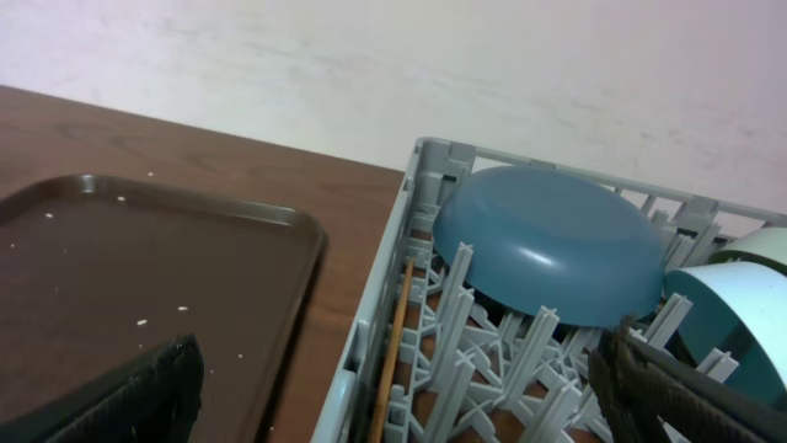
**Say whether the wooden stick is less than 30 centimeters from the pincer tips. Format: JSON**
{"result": true}

